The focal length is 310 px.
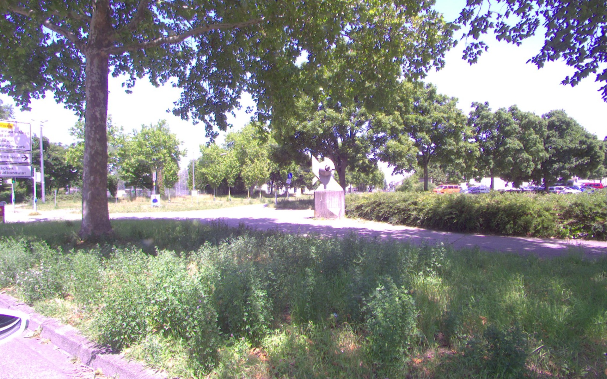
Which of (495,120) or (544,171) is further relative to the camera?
(544,171)

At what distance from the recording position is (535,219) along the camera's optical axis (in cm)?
914

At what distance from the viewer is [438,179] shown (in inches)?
2165

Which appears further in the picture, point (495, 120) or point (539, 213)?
point (495, 120)

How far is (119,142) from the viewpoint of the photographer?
4874 centimetres

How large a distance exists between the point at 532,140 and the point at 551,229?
977 inches

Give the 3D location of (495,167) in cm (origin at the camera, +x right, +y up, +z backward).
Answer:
(1826, 257, -2959)

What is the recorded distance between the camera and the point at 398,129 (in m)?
22.2

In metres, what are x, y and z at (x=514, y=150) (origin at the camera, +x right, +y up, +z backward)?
(19.05, 3.86, -28.05)

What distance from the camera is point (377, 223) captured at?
539 inches

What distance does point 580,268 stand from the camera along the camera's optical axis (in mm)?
5172

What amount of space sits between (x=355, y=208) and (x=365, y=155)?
20.6ft

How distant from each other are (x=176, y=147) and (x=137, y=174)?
1503 centimetres

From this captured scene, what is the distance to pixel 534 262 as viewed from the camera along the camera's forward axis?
5470 mm

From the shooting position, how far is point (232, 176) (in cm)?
4148

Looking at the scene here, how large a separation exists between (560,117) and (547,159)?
5.68 meters

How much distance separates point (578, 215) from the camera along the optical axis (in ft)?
29.1

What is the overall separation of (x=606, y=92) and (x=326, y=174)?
11.5m

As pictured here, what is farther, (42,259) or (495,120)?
(495,120)

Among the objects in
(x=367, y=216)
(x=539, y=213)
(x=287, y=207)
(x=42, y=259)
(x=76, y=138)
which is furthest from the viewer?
(x=76, y=138)

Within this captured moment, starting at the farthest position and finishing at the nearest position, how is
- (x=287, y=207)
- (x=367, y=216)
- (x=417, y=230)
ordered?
(x=287, y=207), (x=367, y=216), (x=417, y=230)

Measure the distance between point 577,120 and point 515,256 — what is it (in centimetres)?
3895

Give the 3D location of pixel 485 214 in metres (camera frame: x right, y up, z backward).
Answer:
(5.88, -0.59, -10.05)
